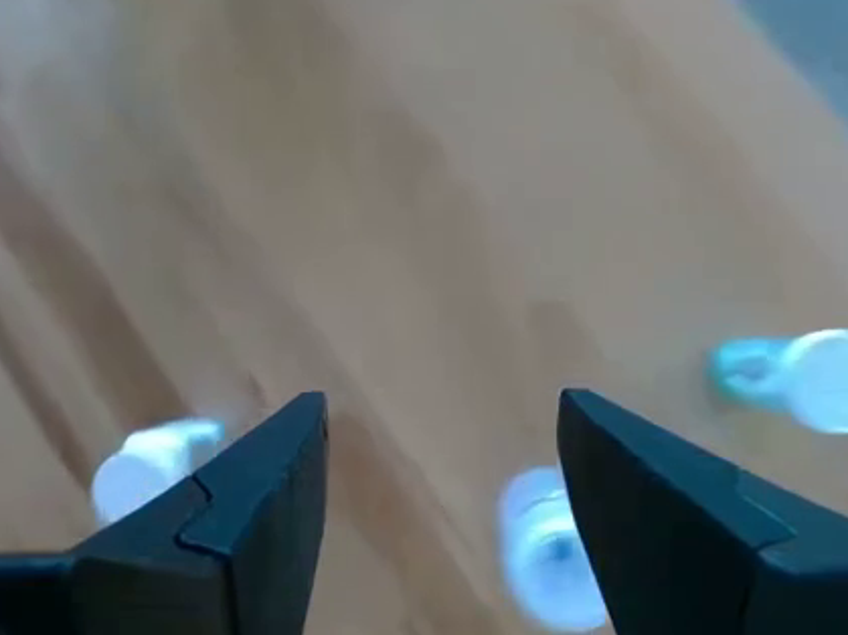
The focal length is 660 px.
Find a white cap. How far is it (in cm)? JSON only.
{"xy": [838, 363], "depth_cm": 16.7}
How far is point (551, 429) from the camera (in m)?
0.234
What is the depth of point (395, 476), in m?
0.387
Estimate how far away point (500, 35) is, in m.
0.245
